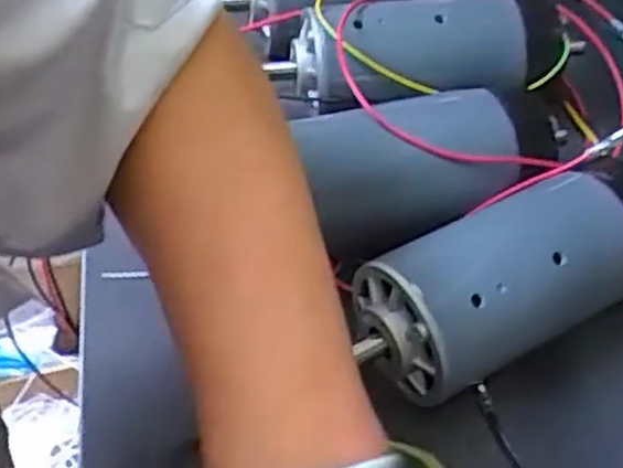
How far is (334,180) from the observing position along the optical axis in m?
0.45

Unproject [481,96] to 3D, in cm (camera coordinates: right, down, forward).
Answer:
(9.3, -7.6, 46.7)

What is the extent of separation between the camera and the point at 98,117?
0.923 feet

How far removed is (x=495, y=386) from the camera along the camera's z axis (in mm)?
429

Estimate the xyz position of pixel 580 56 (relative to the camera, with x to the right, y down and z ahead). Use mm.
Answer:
(174, -115, 548)

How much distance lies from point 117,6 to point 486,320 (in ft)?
0.70

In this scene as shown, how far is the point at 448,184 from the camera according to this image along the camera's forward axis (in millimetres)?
455

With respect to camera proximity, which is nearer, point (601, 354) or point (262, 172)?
point (262, 172)

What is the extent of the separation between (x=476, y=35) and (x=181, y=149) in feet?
0.89

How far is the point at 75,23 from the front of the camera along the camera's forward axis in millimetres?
254

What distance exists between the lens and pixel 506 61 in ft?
1.65

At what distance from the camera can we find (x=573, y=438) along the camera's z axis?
41.2 cm

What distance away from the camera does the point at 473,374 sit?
1.304ft

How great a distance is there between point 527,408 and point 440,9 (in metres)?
0.24

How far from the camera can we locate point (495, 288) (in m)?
0.39

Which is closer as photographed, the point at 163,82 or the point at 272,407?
the point at 272,407

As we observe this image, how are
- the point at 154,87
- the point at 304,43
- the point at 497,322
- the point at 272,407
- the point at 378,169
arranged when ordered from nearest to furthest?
1. the point at 272,407
2. the point at 154,87
3. the point at 497,322
4. the point at 378,169
5. the point at 304,43

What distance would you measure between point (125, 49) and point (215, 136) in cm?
4.1

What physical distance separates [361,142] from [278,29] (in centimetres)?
14.1

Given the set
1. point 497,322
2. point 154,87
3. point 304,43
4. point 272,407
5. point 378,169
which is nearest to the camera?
point 272,407

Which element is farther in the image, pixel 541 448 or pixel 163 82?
pixel 541 448

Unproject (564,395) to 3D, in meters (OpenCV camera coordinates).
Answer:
(0.127, 0.082, 0.427)
